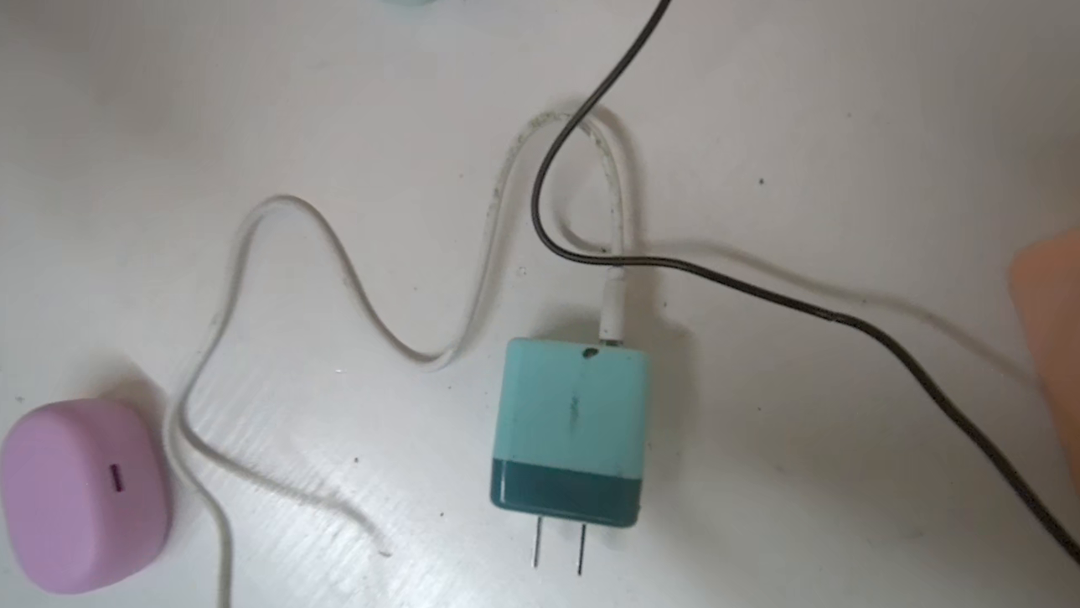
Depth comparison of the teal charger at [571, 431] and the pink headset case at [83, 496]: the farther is the pink headset case.
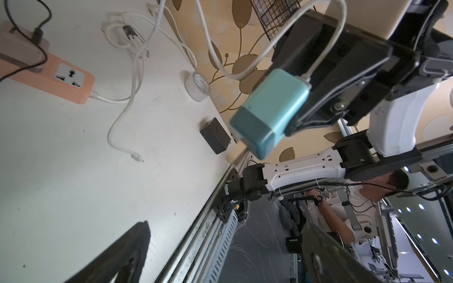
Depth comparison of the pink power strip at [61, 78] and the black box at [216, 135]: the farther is the black box.
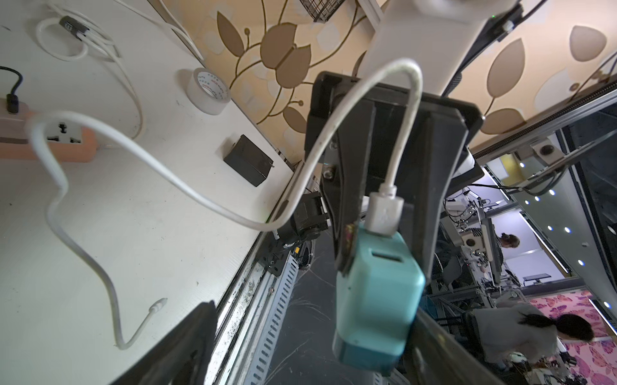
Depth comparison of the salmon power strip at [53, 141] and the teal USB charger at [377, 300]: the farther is the salmon power strip.
